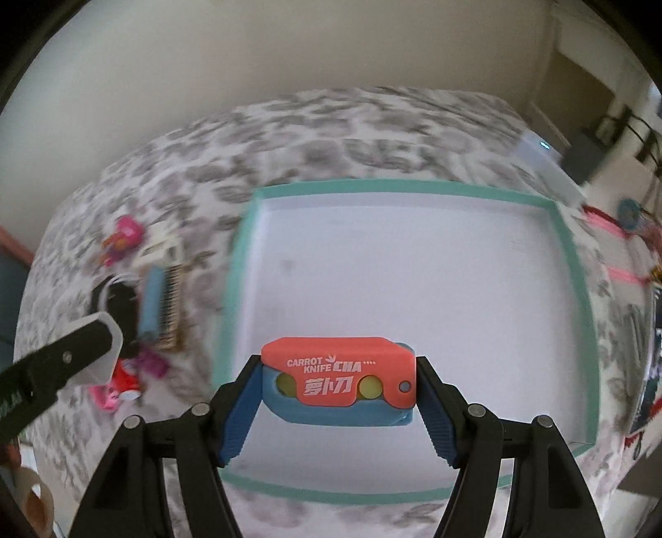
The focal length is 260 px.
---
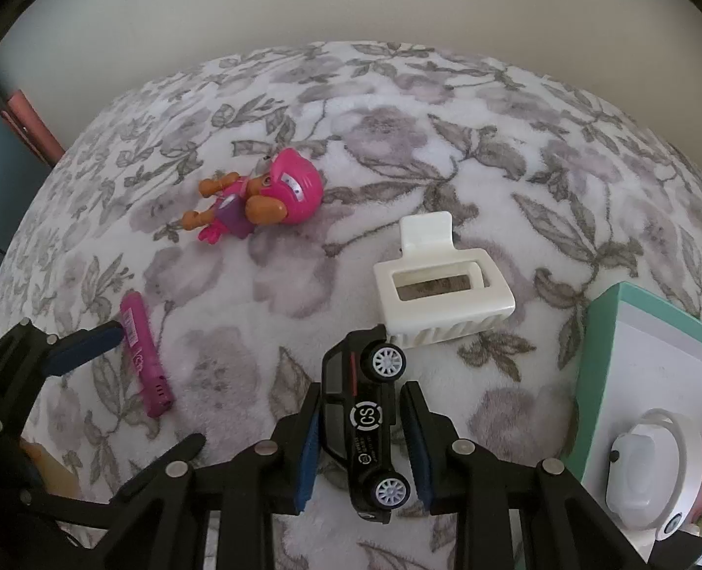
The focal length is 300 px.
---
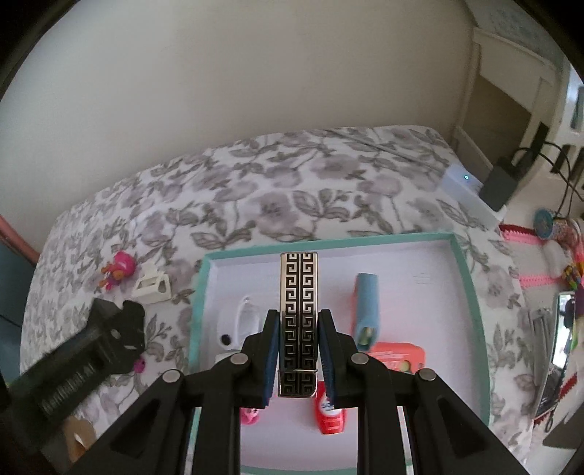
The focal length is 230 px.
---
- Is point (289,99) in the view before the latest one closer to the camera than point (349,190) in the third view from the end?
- no
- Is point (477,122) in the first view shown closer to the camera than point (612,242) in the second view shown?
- no
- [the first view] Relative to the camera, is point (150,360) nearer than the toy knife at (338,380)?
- no
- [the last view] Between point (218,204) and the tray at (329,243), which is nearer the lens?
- the tray at (329,243)
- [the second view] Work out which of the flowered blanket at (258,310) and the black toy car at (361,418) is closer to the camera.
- the black toy car
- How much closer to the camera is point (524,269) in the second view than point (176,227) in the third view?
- 17.6 centimeters
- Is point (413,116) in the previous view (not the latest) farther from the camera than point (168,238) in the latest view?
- no
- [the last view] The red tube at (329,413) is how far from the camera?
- 15.7 centimeters
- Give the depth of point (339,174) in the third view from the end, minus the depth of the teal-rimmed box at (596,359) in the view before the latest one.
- 14.6 centimeters
